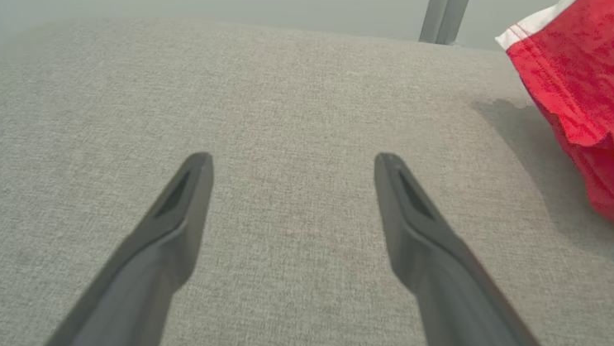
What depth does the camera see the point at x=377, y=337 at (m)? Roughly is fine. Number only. 0.18
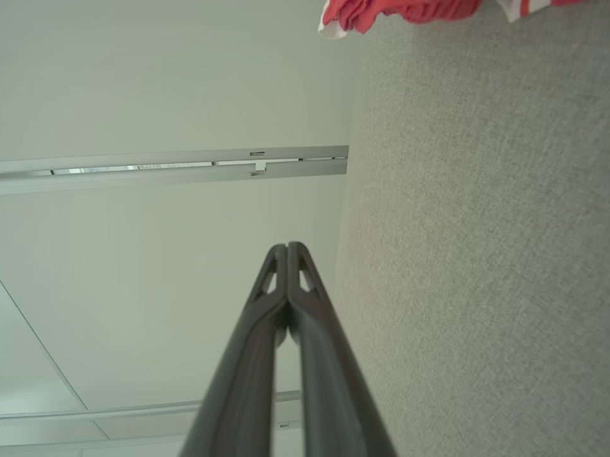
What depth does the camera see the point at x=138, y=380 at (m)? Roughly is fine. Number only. 1.06
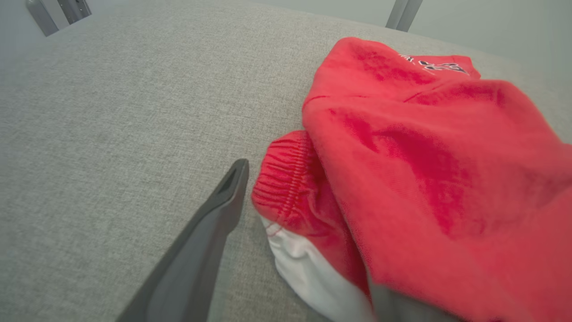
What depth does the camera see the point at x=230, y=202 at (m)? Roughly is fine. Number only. 0.08
